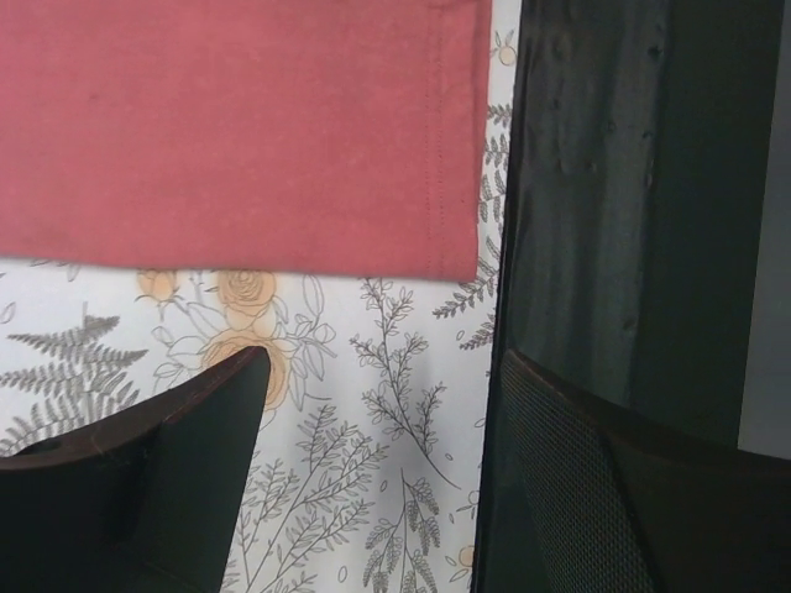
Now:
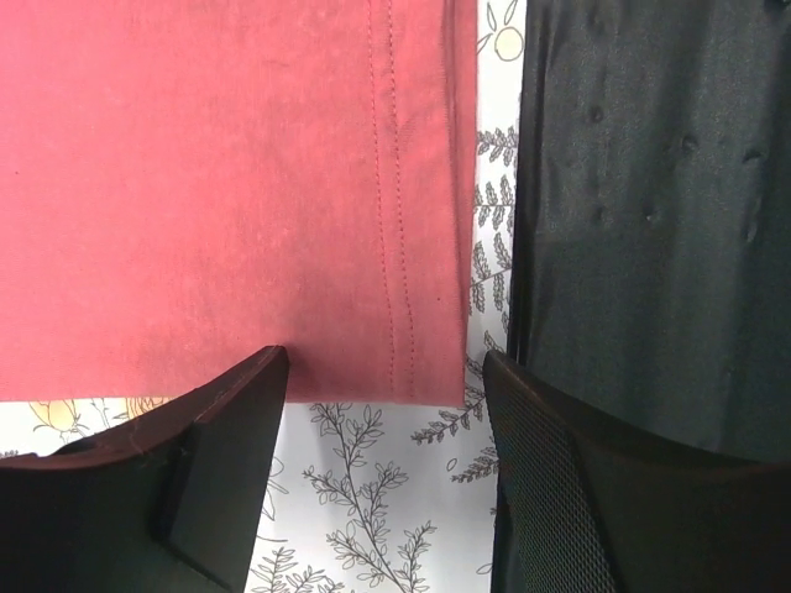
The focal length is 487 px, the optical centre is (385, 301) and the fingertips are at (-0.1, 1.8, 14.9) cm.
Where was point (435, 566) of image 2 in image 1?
[443, 421]
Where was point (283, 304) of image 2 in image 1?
[354, 203]
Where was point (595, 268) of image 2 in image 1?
[556, 199]
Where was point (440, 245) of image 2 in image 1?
[464, 167]
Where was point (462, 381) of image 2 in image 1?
[474, 265]
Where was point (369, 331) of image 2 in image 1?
[413, 224]
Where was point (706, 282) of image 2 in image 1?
[624, 211]
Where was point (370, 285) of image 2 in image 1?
[416, 192]
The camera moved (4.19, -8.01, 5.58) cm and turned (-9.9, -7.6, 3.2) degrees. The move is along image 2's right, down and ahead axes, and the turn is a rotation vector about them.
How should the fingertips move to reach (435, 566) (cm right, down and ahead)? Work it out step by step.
In image 1: (443, 421)
Lens distortion: small
With the camera's turn undone = (443, 421) rotated by (9.9, 7.6, -3.2) degrees = (512, 331)
Shift in y = 331 - 566 = -235 px
Pixels from centre = 331 - 301 = 30 px
Depth = (focal length * move down - pixels from centre * move ahead) / shift = (487 * (-8.01) - 30 * 5.58) / (-235) = (-3900.87 - 167.4) / (-235) = -4068.27 / (-235) = 17.3 cm
Right of the camera = (x - centre x) * depth / focal length = (435 - 385) * 17.3 / 487 = 1.8 cm
Down from the camera = (y - centre y) * depth / focal length = (566 - 301) * 17.3 / 487 = 9.4 cm
From the fingertips = (right, down, depth) - fingertips = (1.8, 9.4, 17.3) - (-0.1, 1.8, 14.9) = (1.9, 7.6, 2.4) cm
Between the fingers? no
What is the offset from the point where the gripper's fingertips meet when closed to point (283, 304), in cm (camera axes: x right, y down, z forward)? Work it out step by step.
In image 1: (354, 203)
Lens distortion: small
With the camera's turn undone = (354, 203) rotated by (9.9, 7.6, -3.2) degrees = (411, 112)
Shift in y = 112 - 304 = -192 px
Pixels from centre = 112 - 301 = -189 px
Depth = (focal length * move down - pixels from centre * move ahead) / shift = (487 * (-8.01) - (-189) * 5.58) / (-192) = (-3900.87 - (-1054.62)) / (-192) = -2846.25 / (-192) = 14.8 cm
Right of the camera = (x - centre x) * depth / focal length = (283 - 385) * 14.8 / 487 = -3.1 cm
Down from the camera = (y - centre y) * depth / focal length = (304 - 301) * 14.8 / 487 = 0.1 cm
From the fingertips = (right, down, depth) - fingertips = (-3.1, 0.1, 14.8) - (-0.1, 1.8, 14.9) = (-3.0, -1.7, -0.1) cm
Between the fingers? maybe
